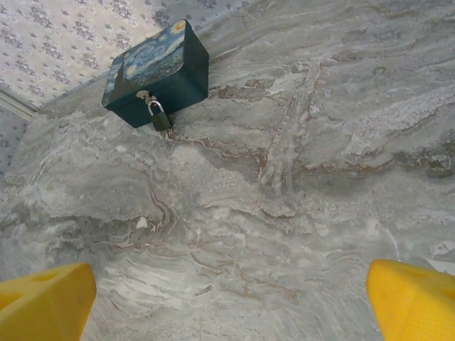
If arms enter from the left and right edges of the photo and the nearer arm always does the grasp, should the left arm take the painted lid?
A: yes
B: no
A
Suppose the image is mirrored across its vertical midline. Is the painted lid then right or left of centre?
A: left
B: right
B
